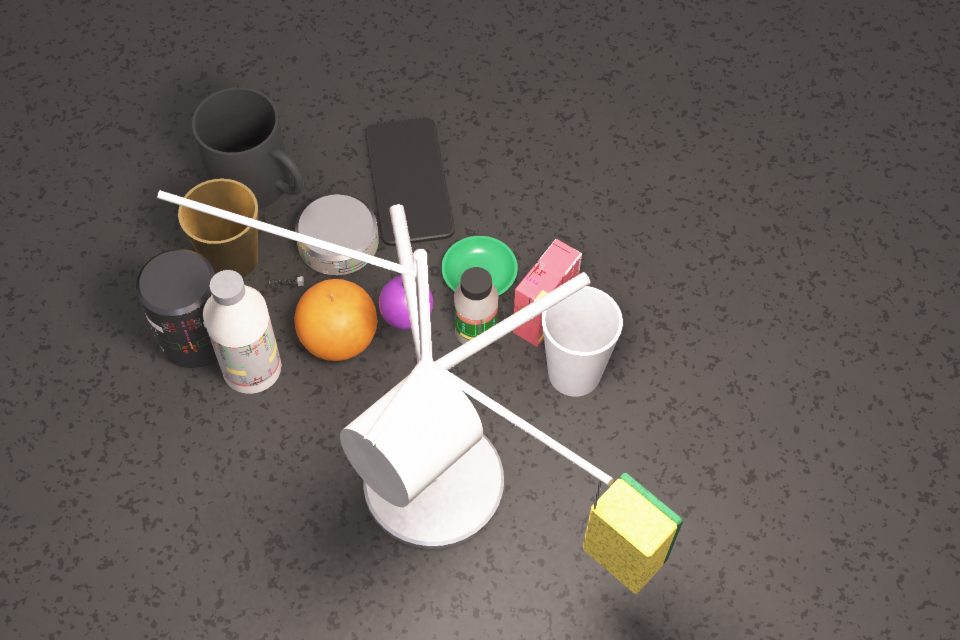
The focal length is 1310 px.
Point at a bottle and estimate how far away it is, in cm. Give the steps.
Location: (241, 334)
Endpoints: (211, 341), (270, 321)
Apparent span = √((270 − 211)² + (341 − 321)²) = 62 px
Real span ≈ 5.8 cm
Depth = focal length × real span ÷ apparent span = 1310 × 5.8 ÷ 62 = 122.5 cm
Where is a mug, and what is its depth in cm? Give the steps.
Location: (241, 131)
Endpoints: (221, 90), (266, 206)
Apparent span = √((266 − 221)² + (206 − 90)²) = 124 px
Real span ≈ 13.0 cm
Depth = focal length × real span ÷ apparent span = 1310 × 13.0 ÷ 124 = 137.3 cm
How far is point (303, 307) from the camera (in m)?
1.265
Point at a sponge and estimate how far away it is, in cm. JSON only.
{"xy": [631, 532], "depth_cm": 97.3}
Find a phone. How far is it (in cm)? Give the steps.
Location: (410, 179)
Endpoints: (374, 186), (444, 175)
Apparent span = √((444 − 374)² + (186 − 175)²) = 71 px
Real span ≈ 7.7 cm
Depth = focal length × real span ÷ apparent span = 1310 × 7.7 ÷ 71 = 142.1 cm
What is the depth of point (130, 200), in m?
1.407
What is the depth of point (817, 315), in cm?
133.9
